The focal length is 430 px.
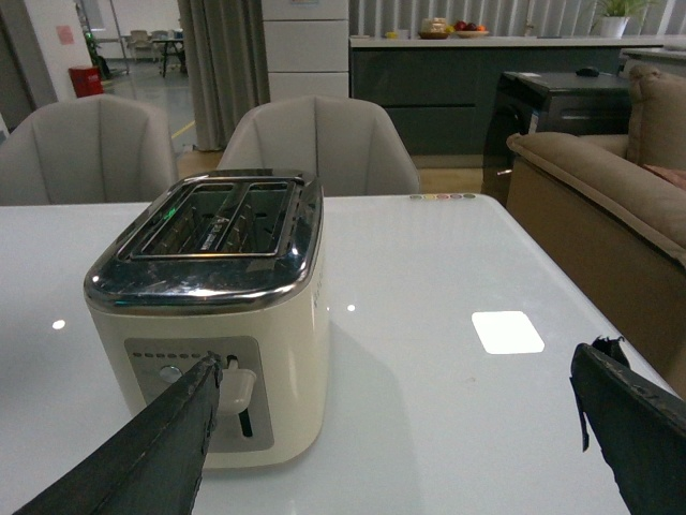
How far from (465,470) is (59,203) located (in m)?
1.125

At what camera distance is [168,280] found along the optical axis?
0.264m

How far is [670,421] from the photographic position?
7.2cm

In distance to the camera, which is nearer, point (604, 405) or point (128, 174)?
point (604, 405)

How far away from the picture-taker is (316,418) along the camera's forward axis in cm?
34.9

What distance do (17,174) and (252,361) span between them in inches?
40.82

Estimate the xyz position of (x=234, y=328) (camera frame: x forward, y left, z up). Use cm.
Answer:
(25.7, 6.6, -4.0)

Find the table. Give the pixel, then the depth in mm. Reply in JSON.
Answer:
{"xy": [450, 278], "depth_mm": 620}

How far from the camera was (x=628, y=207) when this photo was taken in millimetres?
1097

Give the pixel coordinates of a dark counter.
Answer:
(472, 76)

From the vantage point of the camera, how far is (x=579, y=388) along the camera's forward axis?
0.098 meters

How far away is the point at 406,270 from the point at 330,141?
0.526m

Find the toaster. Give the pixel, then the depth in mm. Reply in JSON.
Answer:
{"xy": [214, 321], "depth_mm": 253}

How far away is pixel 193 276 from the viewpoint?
26.7 cm

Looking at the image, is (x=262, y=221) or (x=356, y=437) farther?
(x=262, y=221)

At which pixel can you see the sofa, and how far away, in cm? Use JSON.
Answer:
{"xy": [600, 182], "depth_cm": 122.6}

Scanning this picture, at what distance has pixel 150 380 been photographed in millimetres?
277

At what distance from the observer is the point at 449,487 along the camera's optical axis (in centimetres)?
34.9

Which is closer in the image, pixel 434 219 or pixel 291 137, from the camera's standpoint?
pixel 434 219

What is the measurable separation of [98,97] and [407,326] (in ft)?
3.293

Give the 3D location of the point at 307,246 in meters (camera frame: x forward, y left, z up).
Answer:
(0.305, 0.026, 0.012)
